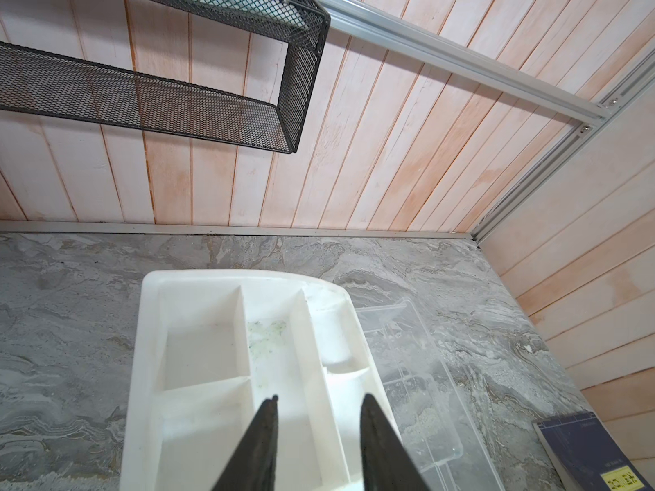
Q: side-to-side offset of the white organizer at (245, 334) from fingertips
Give it in millimetres.
A: Approximately 49 mm left.
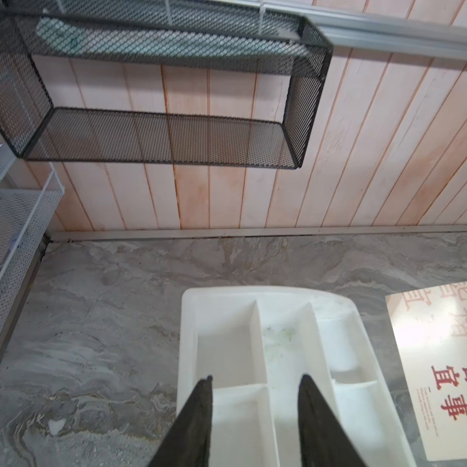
Q: side-to-side offset of the white organizer at (259, 336) from fingertips
Give it in millimetres.
A: Approximately 4 mm right.
